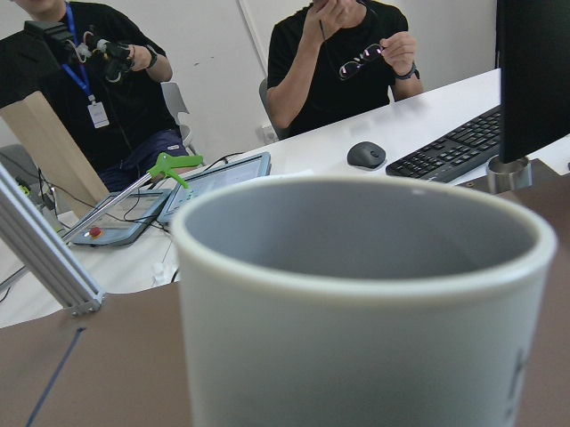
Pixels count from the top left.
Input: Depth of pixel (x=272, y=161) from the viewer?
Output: Depth: 46 inches.
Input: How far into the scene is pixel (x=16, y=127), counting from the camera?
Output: Close to 47 inches.
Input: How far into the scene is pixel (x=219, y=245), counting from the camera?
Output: Pixel (x=219, y=245) sits about 5 inches away.
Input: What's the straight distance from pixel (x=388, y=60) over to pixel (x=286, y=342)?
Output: The distance is about 43 inches.
